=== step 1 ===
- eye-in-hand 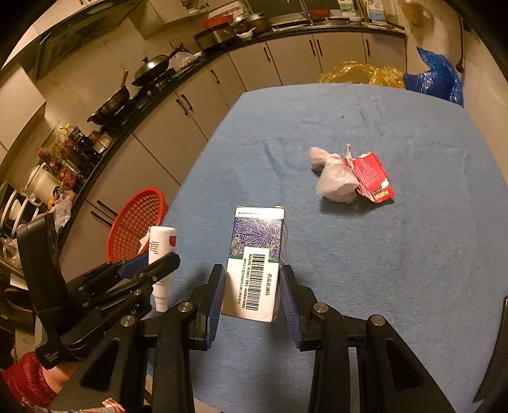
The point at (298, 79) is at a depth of 1275 millimeters.
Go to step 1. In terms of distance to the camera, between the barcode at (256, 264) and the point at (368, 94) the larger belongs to the point at (368, 94).
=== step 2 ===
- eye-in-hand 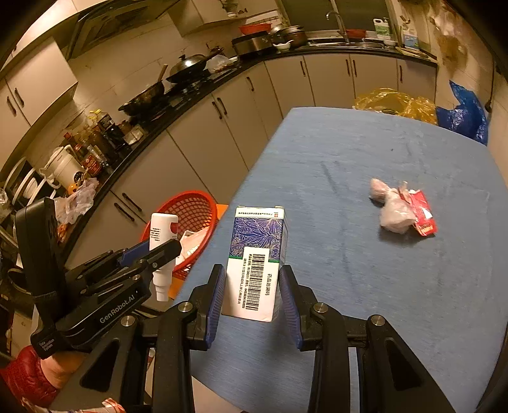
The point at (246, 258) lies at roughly 120 millimeters from the camera.
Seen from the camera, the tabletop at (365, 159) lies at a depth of 333 millimeters.
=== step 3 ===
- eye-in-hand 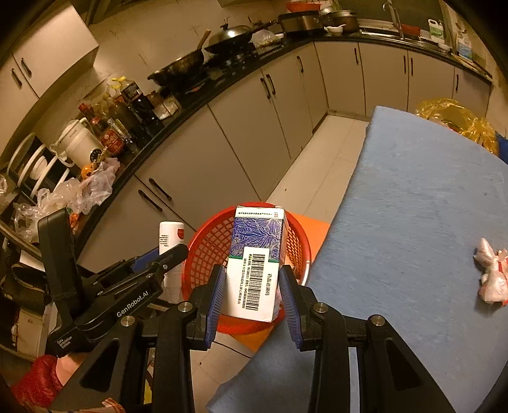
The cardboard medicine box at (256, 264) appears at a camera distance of 118 millimeters.
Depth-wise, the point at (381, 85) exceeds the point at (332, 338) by 883 millimeters.
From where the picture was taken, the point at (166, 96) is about 800 millimeters away.
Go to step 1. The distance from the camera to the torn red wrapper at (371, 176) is 226 millimeters.
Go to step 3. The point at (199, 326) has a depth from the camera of 68 millimeters.
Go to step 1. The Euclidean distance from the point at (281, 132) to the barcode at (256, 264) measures 316 millimeters.
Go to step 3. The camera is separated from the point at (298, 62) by 944 millimeters.
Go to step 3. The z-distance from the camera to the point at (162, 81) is 719 millimeters.
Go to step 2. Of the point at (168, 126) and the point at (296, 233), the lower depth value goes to the point at (296, 233).
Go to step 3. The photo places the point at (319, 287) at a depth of 220 millimeters.
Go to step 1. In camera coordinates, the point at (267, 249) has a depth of 121 millimeters.
